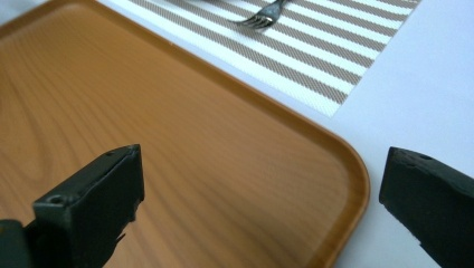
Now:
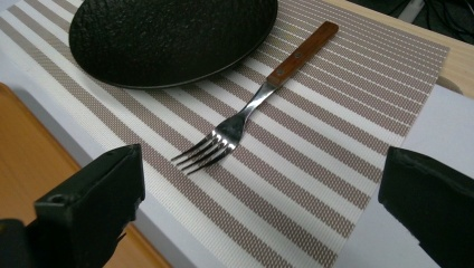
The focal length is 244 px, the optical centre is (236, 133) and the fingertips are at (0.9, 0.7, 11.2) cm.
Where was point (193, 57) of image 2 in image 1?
out of view
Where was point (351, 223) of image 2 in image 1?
[358, 76]
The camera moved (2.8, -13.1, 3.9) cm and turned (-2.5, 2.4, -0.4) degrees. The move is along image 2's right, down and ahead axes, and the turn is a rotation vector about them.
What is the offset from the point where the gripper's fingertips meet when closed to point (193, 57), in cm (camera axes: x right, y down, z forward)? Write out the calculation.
Same point in image 1: out of view, so can't triangulate
Estimated depth ≈ 22.4 cm
Right of the camera = (x - centre x) · depth / focal length = (193 - 236) · 22.4 / 244 = -3.9 cm
Down from the camera = (y - centre y) · depth / focal length = (57 - 133) · 22.4 / 244 = -7.0 cm
Offset = (right, down, depth) - fingertips = (-3.9, -7.0, 22.4) - (0.9, 0.7, 11.2) = (-4.8, -7.7, 11.2) cm
Is that point where the fingertips would close? no
